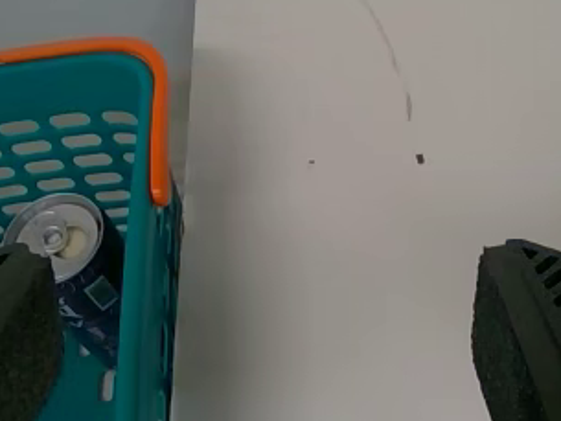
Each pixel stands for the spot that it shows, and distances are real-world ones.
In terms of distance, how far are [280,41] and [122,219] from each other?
17.7 cm

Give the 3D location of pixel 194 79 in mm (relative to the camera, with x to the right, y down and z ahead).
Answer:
(-52, -79, 437)

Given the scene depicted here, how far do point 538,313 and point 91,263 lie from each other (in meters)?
0.299

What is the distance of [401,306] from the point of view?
1.115 ft

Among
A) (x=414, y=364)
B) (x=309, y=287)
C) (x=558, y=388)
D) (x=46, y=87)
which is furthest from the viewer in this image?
(x=46, y=87)

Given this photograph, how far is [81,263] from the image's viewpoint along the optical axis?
1.201ft

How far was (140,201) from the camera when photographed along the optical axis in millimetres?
317

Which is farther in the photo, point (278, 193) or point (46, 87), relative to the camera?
point (46, 87)

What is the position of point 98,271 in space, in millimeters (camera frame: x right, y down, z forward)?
(-93, 31, 373)

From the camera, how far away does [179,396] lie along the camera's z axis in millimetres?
336

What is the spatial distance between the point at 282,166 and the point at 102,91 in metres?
0.116

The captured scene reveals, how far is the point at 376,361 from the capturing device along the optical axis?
32.9cm

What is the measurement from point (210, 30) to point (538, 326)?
392mm

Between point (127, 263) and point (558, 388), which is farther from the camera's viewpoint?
point (127, 263)

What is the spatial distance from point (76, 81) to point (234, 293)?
6.29 inches

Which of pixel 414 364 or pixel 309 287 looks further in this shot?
pixel 309 287

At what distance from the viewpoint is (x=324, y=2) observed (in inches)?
17.81

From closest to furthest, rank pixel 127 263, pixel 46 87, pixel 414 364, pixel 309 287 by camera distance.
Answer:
1. pixel 127 263
2. pixel 414 364
3. pixel 309 287
4. pixel 46 87

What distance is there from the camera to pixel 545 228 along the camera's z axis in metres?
0.347

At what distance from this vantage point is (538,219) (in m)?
0.350

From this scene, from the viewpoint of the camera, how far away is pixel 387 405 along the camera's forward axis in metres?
0.317

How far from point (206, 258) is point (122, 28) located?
0.299m

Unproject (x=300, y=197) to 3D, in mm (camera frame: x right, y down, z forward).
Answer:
(11, -7, 381)
